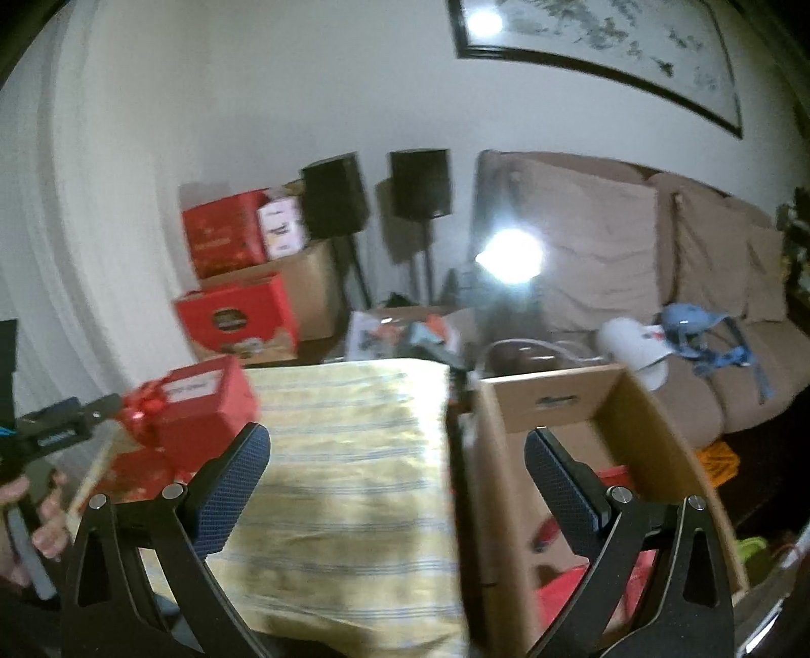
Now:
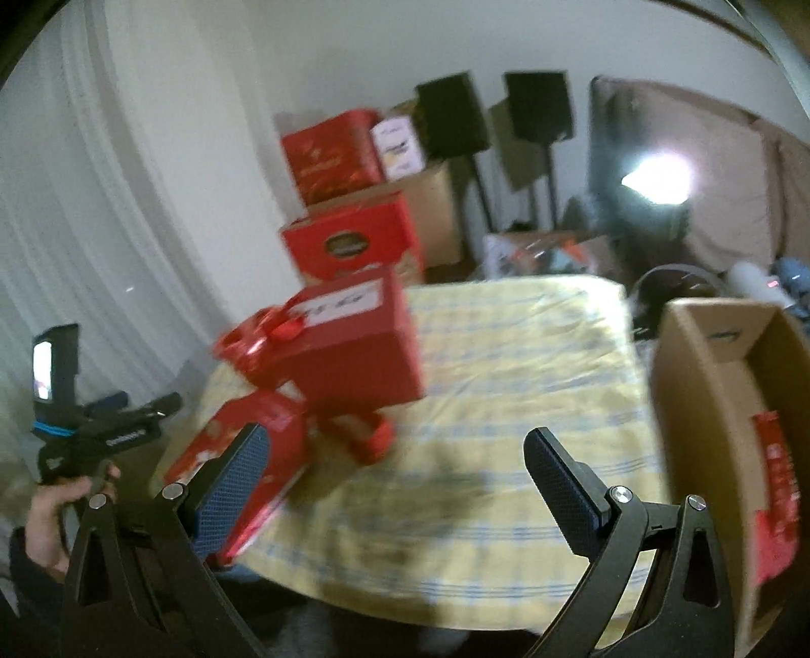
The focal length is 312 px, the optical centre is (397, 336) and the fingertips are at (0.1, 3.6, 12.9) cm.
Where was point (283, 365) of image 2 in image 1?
[156, 430]
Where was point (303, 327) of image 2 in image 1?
[166, 403]
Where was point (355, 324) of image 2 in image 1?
[196, 405]
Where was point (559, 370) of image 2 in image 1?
[360, 444]
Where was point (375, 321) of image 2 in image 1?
[209, 404]
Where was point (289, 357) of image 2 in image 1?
[159, 425]
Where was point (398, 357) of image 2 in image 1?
[226, 431]
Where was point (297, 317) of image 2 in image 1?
[163, 395]
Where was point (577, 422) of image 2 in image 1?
[364, 488]
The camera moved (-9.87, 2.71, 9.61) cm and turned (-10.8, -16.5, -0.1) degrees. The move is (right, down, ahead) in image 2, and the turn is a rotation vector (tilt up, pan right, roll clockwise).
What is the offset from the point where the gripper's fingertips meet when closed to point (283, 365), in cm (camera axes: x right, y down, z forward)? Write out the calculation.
In image 1: (156, 430)
Lens distortion: too large to triangulate
Estimated depth ≈ 26.8 cm
Right of the camera ≈ -10.2 cm
Down from the camera ≈ 2.6 cm
From the fingertips = (right, down, depth) − fingertips = (-10.2, 2.6, 26.8) − (0.1, 3.6, 12.9) = (-10.3, -1.0, 13.9) cm
Between the fingers? no
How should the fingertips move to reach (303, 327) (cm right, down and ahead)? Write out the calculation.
In image 1: (166, 403)
Lens distortion: too large to triangulate
Estimated depth ≈ 28.4 cm
Right of the camera ≈ -8.8 cm
Down from the camera ≈ -0.8 cm
From the fingertips = (right, down, depth) − fingertips = (-8.8, -0.8, 28.4) − (0.1, 3.6, 12.9) = (-8.9, -4.4, 15.5) cm
Between the fingers? no
